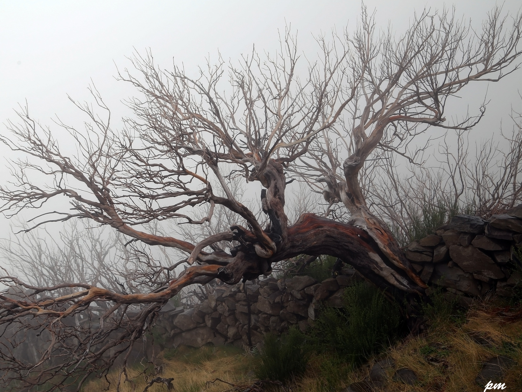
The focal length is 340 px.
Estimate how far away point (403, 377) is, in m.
4.156
